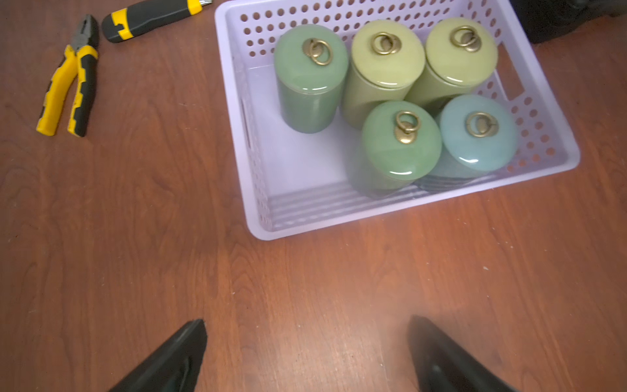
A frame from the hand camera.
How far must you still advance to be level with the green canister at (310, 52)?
The green canister at (310, 52): 197 mm.

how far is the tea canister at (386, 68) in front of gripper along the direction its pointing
198 mm in the pointing direction.

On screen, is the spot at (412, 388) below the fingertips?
Yes.

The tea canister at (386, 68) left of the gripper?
no

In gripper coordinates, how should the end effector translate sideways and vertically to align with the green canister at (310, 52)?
Shift 2 mm right and 113 mm up.

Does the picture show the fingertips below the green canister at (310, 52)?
Yes.

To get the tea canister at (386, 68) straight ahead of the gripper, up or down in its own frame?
Move up.

